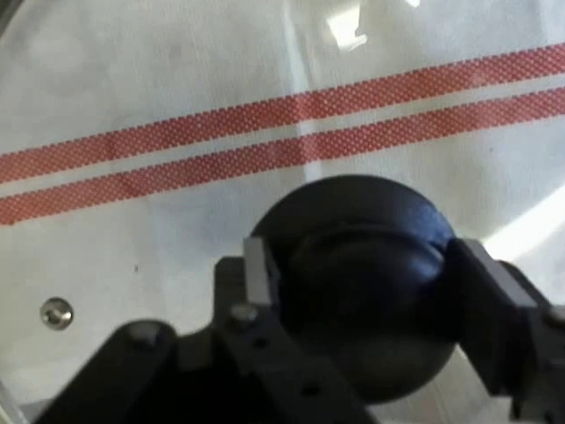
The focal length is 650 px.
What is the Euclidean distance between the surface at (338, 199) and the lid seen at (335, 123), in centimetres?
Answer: around 6.8 centimetres
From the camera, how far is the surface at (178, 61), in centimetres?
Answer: around 22.1 centimetres
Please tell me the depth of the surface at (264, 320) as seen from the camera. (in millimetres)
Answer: around 123 millimetres
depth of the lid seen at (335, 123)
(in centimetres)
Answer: around 22.9 centimetres
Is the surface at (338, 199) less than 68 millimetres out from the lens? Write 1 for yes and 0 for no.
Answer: 0
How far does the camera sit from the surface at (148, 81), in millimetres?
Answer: around 222 millimetres
